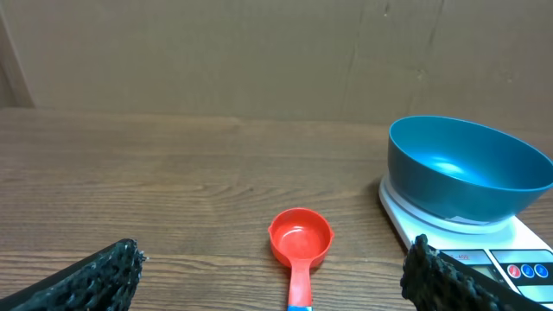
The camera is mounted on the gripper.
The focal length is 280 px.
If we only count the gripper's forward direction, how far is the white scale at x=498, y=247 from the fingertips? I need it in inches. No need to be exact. 6
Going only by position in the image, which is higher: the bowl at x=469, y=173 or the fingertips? the bowl at x=469, y=173
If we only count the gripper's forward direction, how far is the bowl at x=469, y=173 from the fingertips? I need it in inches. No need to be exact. 10
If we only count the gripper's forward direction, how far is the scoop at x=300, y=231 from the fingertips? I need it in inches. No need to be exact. 7
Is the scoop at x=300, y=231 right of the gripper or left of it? right
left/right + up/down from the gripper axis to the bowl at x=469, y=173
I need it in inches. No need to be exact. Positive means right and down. 10, 4
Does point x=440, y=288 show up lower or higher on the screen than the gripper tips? lower
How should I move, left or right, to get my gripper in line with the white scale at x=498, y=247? right
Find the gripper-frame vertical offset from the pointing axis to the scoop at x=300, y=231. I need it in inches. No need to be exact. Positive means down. 6
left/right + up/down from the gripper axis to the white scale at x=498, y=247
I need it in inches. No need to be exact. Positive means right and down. 9, 6
